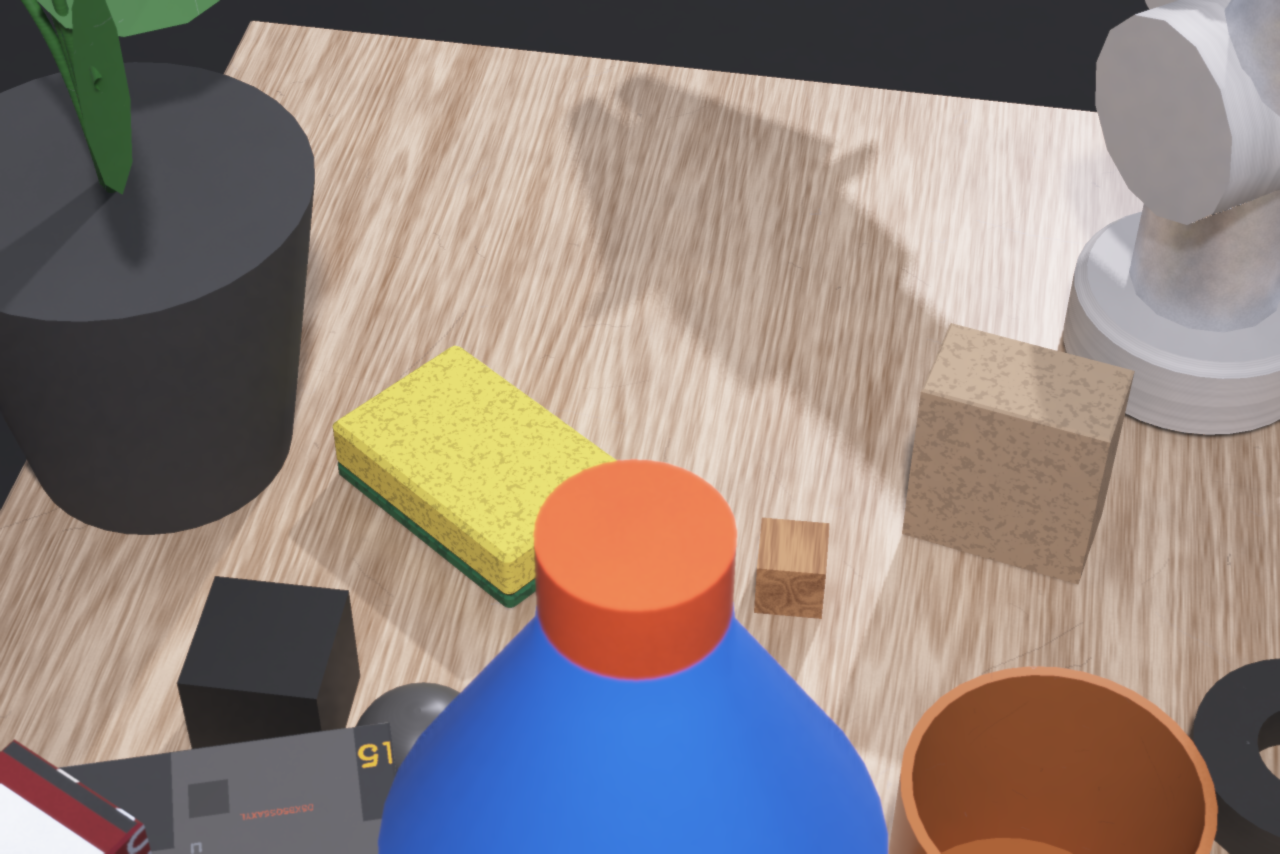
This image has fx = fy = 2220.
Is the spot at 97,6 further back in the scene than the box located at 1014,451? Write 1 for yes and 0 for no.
0
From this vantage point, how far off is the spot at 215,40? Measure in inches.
99.6 inches
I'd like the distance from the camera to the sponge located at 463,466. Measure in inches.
28.8 inches
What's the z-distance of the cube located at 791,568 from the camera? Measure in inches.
27.8 inches
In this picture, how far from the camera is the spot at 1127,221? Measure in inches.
31.7 inches
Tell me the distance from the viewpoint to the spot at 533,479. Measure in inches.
28.6 inches
